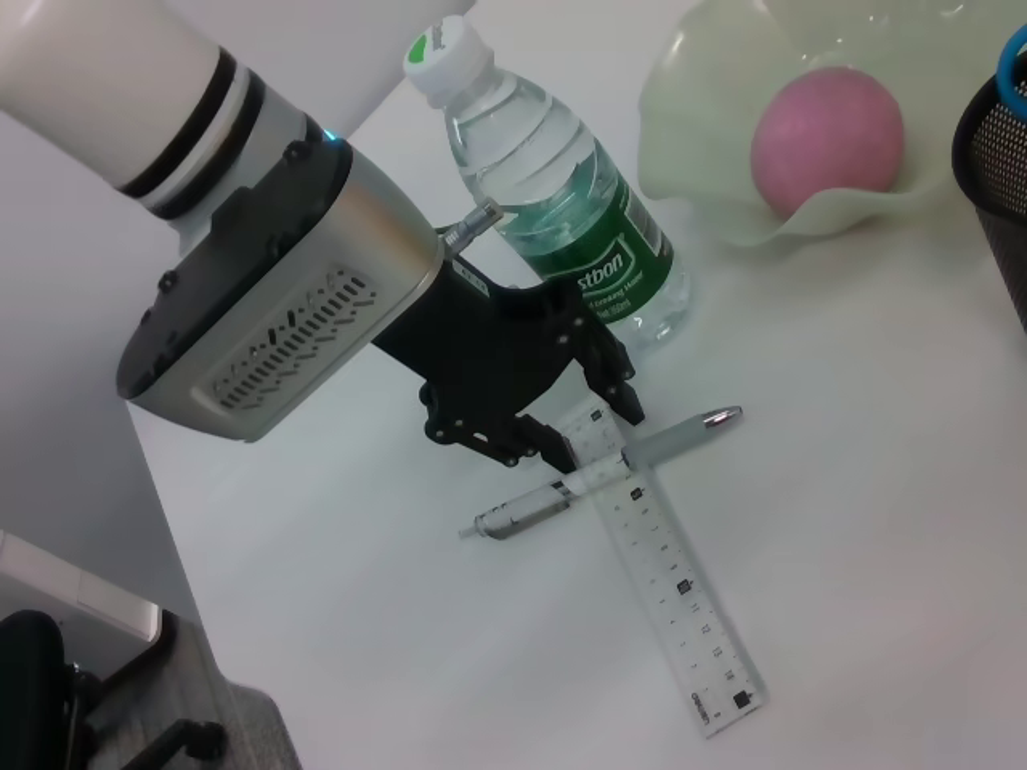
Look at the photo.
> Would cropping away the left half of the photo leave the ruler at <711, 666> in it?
yes
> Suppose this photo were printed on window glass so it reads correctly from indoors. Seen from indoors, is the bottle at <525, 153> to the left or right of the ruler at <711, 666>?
left
